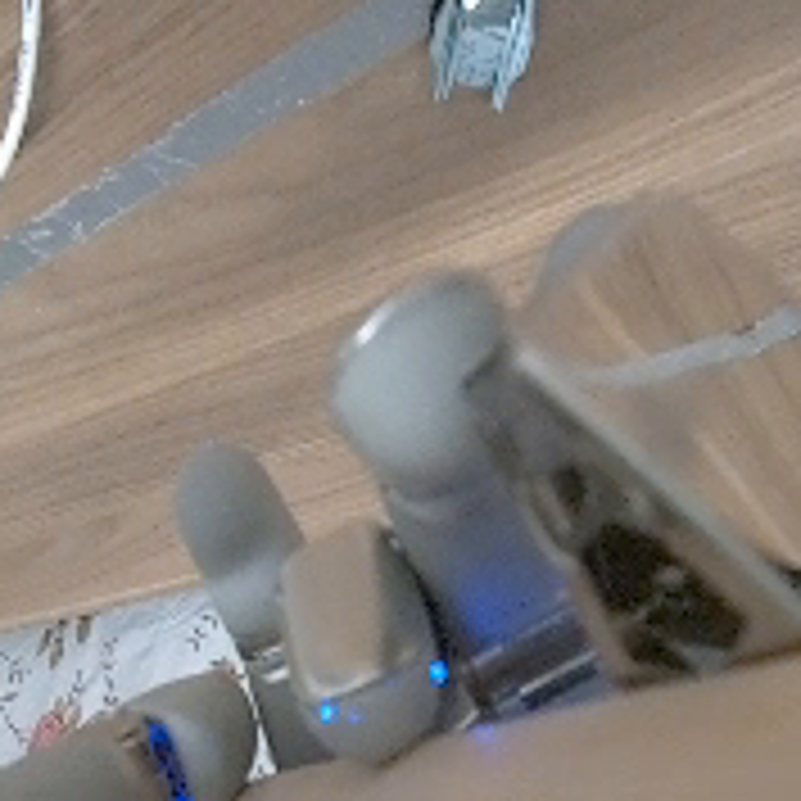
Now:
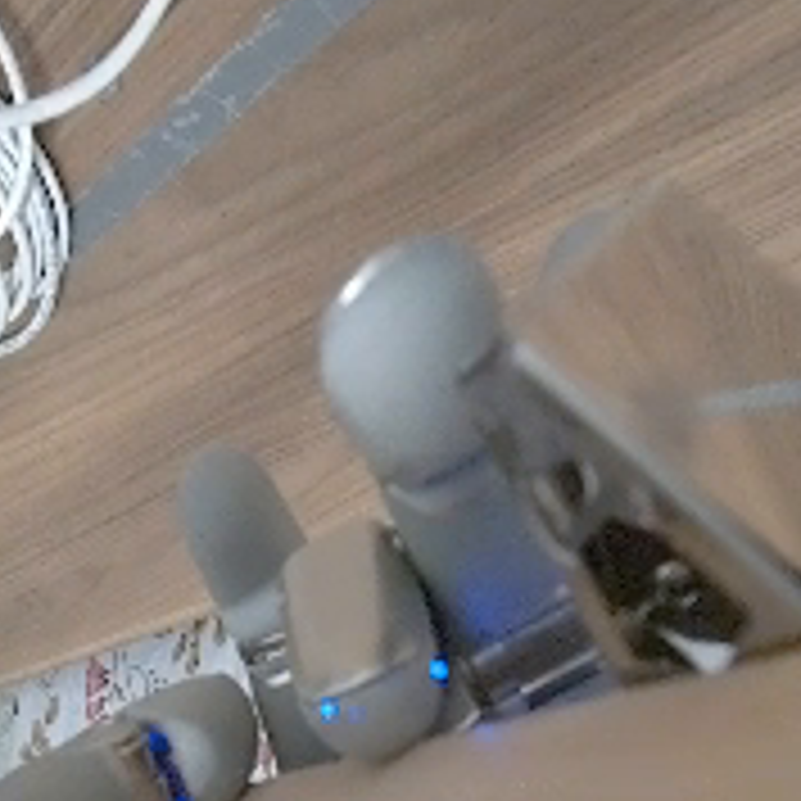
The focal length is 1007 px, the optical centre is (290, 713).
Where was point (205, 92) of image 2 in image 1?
[56, 216]
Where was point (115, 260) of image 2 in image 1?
out of view
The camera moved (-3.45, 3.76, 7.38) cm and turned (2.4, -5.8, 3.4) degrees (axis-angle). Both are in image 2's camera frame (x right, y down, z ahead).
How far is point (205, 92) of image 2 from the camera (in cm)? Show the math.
Match in image 1: (56, 216)
Lens distortion: small, but non-square pixels can throw off triangulation
Depth ≈ 36.4 cm
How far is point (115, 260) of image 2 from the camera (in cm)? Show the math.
Match in image 1: out of view, so can't triangulate
Depth ≈ 44.1 cm
